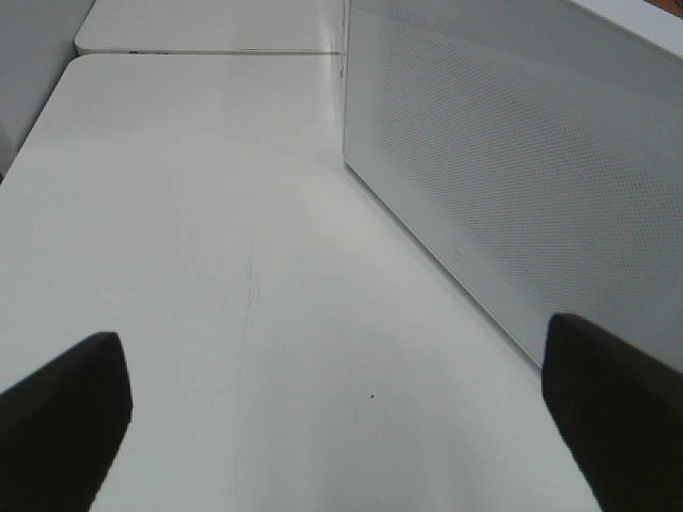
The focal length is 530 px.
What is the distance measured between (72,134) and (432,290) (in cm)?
42.9

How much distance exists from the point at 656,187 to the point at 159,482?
33.3 centimetres

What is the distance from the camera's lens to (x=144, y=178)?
1.764 ft

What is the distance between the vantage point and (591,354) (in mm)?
101

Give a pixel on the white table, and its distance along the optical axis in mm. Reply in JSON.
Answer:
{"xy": [191, 245], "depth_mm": 476}

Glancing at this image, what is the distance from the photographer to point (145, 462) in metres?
0.346

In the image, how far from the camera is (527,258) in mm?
361

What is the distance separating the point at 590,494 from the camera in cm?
33.7

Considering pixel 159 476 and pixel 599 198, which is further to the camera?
pixel 159 476

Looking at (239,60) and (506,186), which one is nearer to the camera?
(506,186)

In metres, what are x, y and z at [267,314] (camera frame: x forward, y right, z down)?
(0.427, -0.058, 0.066)

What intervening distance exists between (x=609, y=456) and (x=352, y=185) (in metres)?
0.448

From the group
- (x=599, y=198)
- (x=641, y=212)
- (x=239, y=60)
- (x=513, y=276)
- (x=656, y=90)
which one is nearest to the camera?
(x=656, y=90)

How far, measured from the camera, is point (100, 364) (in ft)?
0.352

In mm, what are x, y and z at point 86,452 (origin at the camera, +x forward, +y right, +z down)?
(102, -48, 42)

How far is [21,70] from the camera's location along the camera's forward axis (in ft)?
1.928

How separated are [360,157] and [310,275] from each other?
0.442 feet

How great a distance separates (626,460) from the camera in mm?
93
